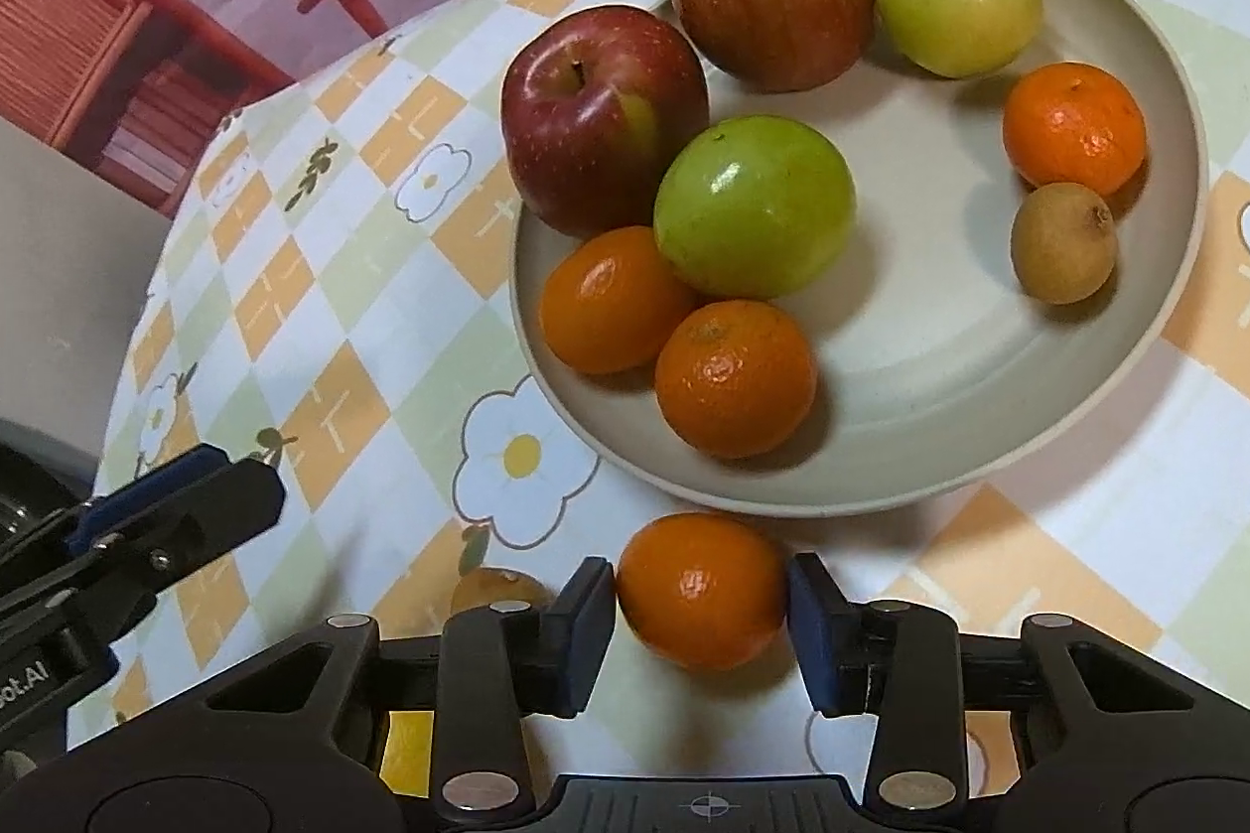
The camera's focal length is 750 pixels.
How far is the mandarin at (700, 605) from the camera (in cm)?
14.4
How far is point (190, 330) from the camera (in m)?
0.374
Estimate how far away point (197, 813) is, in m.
0.045
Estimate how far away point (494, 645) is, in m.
0.088
